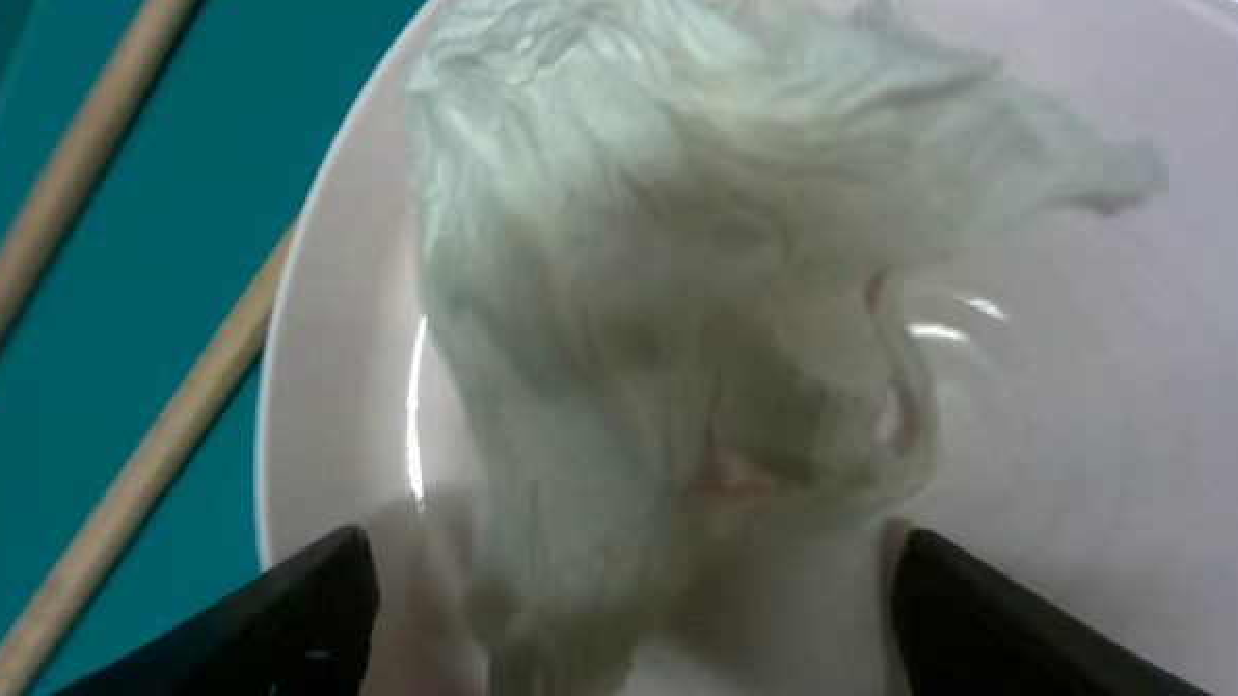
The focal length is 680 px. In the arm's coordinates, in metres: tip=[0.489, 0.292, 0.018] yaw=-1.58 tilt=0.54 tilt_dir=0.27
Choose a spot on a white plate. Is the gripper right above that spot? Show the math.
White plate: pixel (1110, 329)
Going straight down, the gripper lands at: (638, 553)
Offset right in the image ≈ 0.067 m
Offset up in the image ≈ 0.034 m
Image right, in the arm's axes = (cos(yaw), sin(yaw)) = (cos(-1.58), sin(-1.58)) = (-0.009, -1.000)
Image up, in the arm's axes = (-sin(yaw), cos(yaw)) = (1.000, -0.009)
Move = offset right × image right + offset up × image up = 0.067 × (-0.009, -1.000) + 0.034 × (1.000, -0.009) = (0.033, -0.067) m
New position = tip + move = (0.489, 0.292) + (0.033, -0.067) = (0.522, 0.225) m
Distance to move = √(0.033² + (-0.067)²) = 0.075 m
Lined up (within 0.02 m)? 0.075 ≥ 0.02, so no
